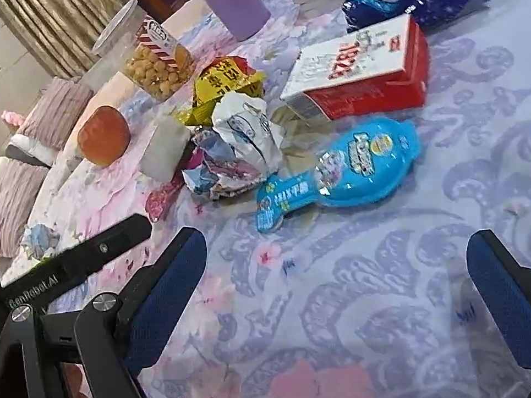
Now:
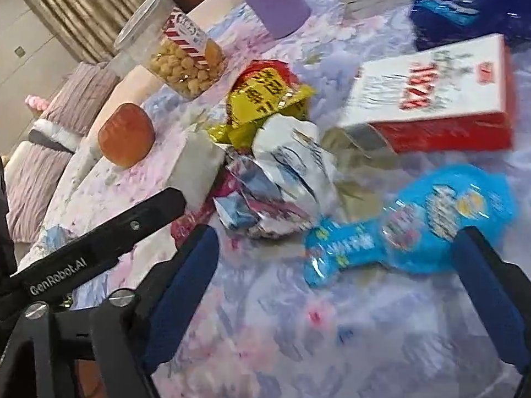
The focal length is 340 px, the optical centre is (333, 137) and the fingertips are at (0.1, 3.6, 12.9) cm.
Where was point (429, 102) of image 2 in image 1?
[350, 71]
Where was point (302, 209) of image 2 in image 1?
[253, 166]
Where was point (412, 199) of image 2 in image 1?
[338, 147]
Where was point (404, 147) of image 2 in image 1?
[336, 113]
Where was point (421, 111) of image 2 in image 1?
[343, 78]
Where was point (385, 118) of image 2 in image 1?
[315, 86]
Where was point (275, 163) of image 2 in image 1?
[230, 130]
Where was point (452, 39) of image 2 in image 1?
[378, 24]
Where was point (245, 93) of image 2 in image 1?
[207, 79]
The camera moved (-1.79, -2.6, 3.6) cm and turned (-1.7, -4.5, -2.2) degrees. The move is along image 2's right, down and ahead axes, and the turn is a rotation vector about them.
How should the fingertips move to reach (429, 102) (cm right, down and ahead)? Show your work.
Same point in image 1: (350, 71)
Lens distortion: small
Corrected for the turn = (350, 71) rotated by (1.7, 4.5, 2.2) degrees = (380, 61)
Disparity in x = 380 - 429 = -49 px
Pixels from centre = 380 - 333 = 47 px
Depth = (focal length × move right - pixels from centre × move ahead) / disparity = (340 × (-1.79) - 47 × 3.6) / (-49) = (-608.6 - 169.2) / (-49) = -777.8 / (-49) = 15.9 cm
Right of the camera = (x - centre x) × depth / focal length = (429 - 333) × 15.9 / 340 = 4.5 cm
Down from the camera = (y - centre y) × depth / focal length = (102 - 137) × 15.9 / 340 = -1.6 cm
Offset = (right, down, depth) - fingertips = (4.5, -1.6, 15.9) - (0.1, 3.6, 12.9) = (4.4, -5.2, 3.0) cm
Between the fingers? no
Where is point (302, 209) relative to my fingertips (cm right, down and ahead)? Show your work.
Same point in image 1: (253, 166)
Lens distortion: small
Corrected for the turn = (253, 166) rotated by (1.7, 4.5, 2.2) degrees = (280, 153)
Disparity in y = 153 - 209 = -56 px
Pixels from centre = 153 - 137 = 16 px
Depth = (focal length × move down - pixels from centre × move ahead) / disparity = (340 × (-2.6) - 16 × 3.6) / (-56) = (-884 - 57.6) / (-56) = -941.6 / (-56) = 16.8 cm
Right of the camera = (x - centre x) × depth / focal length = (302 - 333) × 16.8 / 340 = -1.5 cm
Down from the camera = (y - centre y) × depth / focal length = (209 - 137) × 16.8 / 340 = 3.6 cm
Offset = (right, down, depth) - fingertips = (-1.5, 3.6, 16.8) - (0.1, 3.6, 12.9) = (-1.6, 0.0, 3.9) cm
Between the fingers? no
